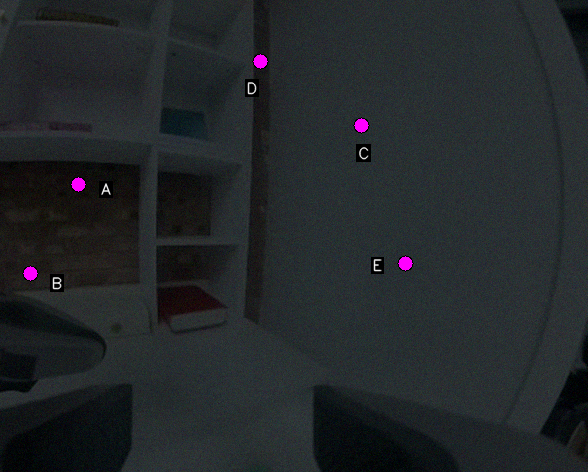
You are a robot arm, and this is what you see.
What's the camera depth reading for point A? 23.8 inches
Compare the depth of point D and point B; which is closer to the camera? point B
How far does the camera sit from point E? 27.8 inches
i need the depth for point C 32.2 inches
